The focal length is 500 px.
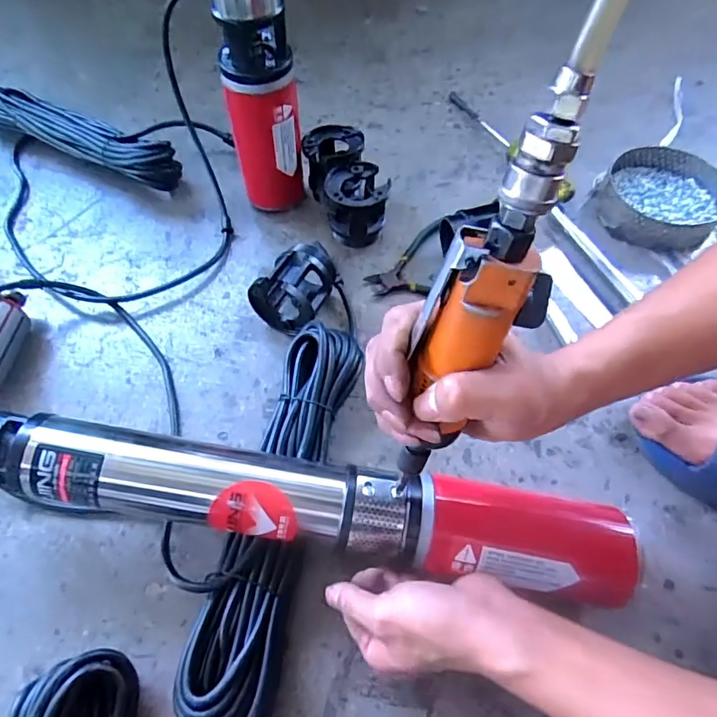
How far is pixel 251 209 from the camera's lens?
0.645 meters

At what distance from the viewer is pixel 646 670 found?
0.926 feet

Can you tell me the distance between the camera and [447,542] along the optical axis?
0.375 meters

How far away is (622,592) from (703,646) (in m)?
0.110

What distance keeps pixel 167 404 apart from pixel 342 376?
18.2 cm

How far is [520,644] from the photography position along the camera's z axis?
29.5 cm

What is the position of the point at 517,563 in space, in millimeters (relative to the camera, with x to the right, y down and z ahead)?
(112, 145, 362)

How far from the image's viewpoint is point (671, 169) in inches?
26.72

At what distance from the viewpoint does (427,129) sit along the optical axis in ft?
2.445

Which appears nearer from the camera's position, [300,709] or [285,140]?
[300,709]

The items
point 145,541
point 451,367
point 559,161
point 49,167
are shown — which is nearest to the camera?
point 559,161

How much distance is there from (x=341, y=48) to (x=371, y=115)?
182mm

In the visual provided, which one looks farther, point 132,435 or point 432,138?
point 432,138

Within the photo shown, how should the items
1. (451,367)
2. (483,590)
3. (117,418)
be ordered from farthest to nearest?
(117,418)
(483,590)
(451,367)

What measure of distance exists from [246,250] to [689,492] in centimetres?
52.5

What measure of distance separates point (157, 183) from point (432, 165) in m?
0.368

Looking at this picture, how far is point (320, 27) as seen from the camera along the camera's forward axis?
0.866 metres

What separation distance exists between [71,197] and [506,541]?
67.2 cm

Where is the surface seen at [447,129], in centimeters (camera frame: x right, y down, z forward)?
(12.9, -33.7, 74.6)

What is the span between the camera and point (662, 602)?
431mm

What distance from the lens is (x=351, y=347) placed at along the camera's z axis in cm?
50.9

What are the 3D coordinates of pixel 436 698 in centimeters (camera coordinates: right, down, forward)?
(5.9, 26.0, 38.8)

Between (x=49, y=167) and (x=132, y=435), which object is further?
(x=49, y=167)
